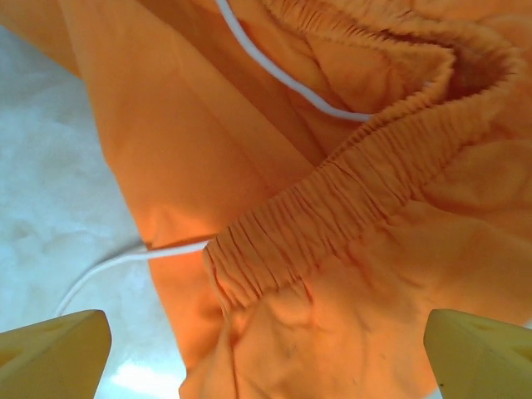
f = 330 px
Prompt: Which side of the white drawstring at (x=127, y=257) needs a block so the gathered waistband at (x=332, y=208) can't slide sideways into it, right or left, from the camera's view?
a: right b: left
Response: a

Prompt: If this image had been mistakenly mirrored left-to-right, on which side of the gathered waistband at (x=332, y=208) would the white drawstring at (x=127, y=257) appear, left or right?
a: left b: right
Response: b

